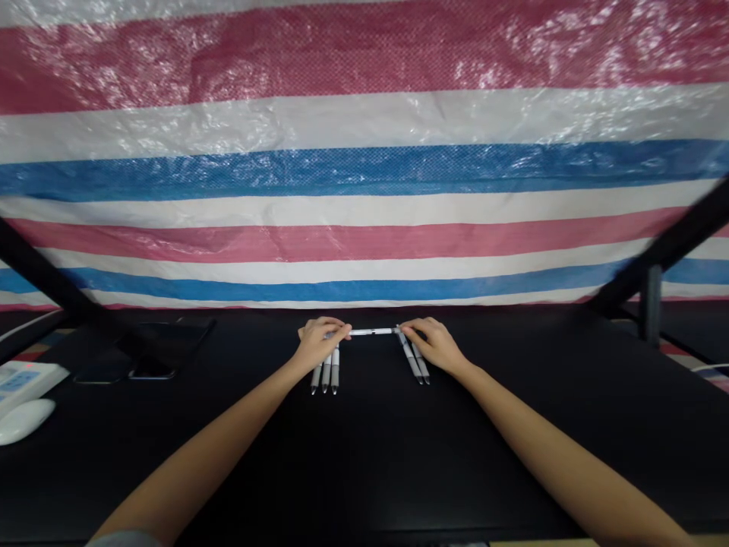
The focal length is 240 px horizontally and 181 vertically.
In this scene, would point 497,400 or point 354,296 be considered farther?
point 354,296

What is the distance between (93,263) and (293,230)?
0.386 meters

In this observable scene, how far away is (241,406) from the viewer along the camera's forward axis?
27.3 centimetres

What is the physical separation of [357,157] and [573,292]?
58.8 centimetres

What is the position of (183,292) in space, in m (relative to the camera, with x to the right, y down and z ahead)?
(-0.351, 0.048, 0.426)

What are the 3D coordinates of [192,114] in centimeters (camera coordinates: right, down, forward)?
(-18.0, -22.0, 23.2)

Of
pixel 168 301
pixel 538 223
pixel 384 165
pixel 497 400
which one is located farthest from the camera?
pixel 168 301

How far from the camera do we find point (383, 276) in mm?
411

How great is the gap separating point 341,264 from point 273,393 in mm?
255

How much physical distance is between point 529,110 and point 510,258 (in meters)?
0.268

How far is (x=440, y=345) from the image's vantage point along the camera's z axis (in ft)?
1.265

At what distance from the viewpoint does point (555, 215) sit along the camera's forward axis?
38.4cm

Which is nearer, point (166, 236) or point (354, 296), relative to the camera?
point (166, 236)

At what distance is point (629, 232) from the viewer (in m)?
0.460

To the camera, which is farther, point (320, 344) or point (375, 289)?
point (375, 289)

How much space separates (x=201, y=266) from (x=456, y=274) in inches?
16.88

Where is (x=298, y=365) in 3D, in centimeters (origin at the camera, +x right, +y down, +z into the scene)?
(-9.9, 18.0, 34.4)

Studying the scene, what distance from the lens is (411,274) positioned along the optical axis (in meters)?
0.417

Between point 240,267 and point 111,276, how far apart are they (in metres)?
0.287

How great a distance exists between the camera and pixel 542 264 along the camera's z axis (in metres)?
0.469

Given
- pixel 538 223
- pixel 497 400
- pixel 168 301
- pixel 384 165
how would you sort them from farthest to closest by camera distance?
pixel 168 301 > pixel 538 223 > pixel 497 400 > pixel 384 165

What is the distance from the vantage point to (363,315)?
0.533 meters

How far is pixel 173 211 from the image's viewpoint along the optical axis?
325mm
